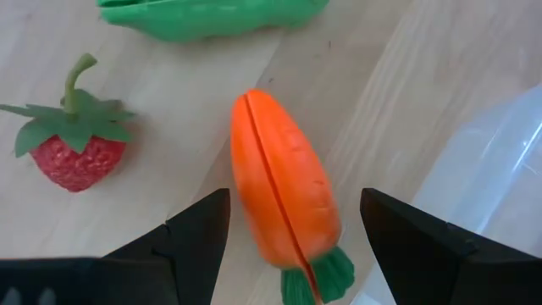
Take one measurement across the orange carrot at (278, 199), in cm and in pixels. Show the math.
Real span ≈ 3.3 cm
Endpoints: (244, 211), (329, 183)
Span in pixels = √((329 - 244)² + (211 - 183)²) = 89 px
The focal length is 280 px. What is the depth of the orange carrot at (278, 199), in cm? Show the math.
Distance from the camera = focal length × real span / span in pixels = 280 × 3.3 / 89 = 10.4 cm
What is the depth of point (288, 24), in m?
0.120
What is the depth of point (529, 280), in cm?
4.5
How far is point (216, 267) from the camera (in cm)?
9.0
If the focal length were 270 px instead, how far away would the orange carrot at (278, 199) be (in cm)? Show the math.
Distance from the camera = focal length × real span / span in pixels = 270 × 3.3 / 89 = 10.0 cm
